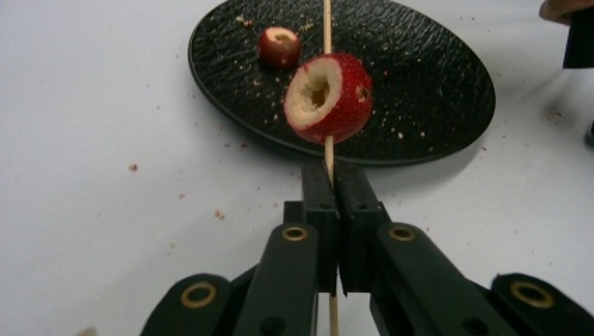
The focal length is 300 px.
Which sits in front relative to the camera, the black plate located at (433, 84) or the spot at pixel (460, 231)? The spot at pixel (460, 231).
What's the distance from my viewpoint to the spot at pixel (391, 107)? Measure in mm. 198 mm.
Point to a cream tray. This photo doesn't show any cream tray.
